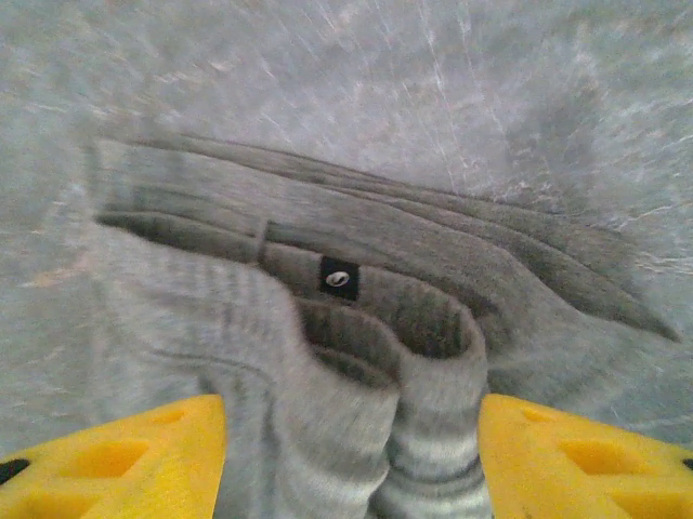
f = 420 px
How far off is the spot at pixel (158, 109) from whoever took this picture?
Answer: About 8.1in
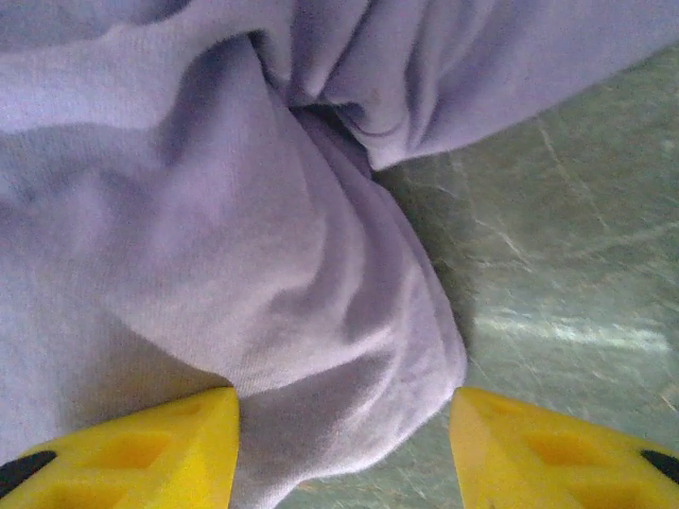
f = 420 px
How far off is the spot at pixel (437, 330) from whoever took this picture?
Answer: About 5.1in
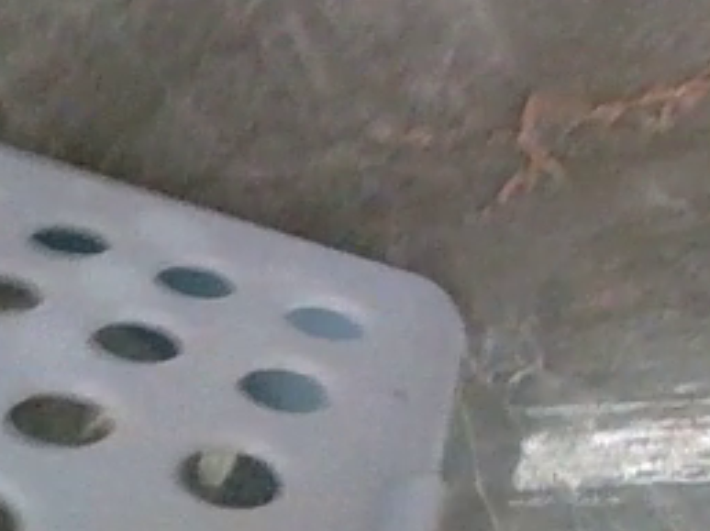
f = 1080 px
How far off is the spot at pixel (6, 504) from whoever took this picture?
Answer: About 3.1in
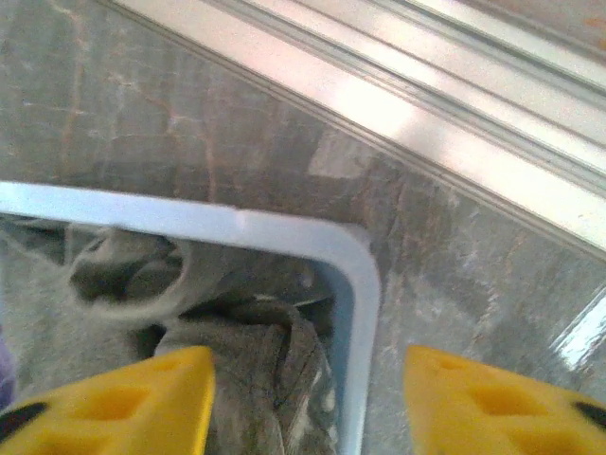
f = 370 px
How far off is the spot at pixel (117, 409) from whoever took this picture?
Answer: About 2.8in
